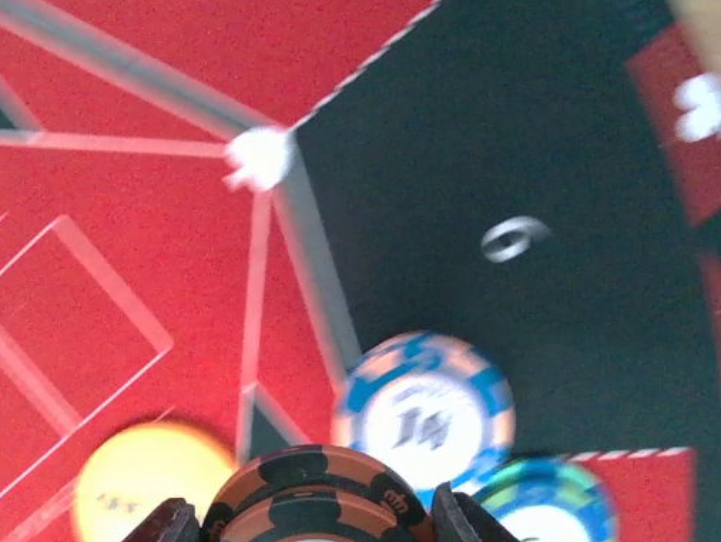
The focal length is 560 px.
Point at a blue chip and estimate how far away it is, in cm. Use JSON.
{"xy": [425, 410], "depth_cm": 13.0}
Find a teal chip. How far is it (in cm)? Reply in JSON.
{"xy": [549, 519], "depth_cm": 14.2}
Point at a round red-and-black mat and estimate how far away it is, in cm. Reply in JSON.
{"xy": [70, 161], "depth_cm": 14.5}
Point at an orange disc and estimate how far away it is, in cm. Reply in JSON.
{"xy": [143, 492], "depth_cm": 15.0}
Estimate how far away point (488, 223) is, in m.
0.140
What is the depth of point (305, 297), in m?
0.146
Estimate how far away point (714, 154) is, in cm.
13.5
